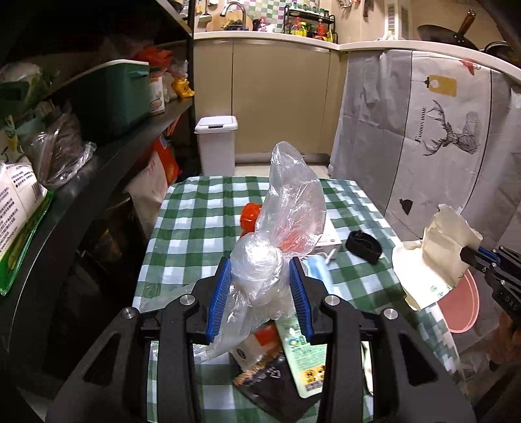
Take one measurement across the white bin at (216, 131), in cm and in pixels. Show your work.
Physical size ≈ 16.5 cm
Edges: (198, 145), (234, 146)
Size in the image = √((234 - 198)² + (146 - 145)²) = 36 px
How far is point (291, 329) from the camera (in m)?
0.179
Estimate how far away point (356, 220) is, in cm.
38.5
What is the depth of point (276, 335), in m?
0.182
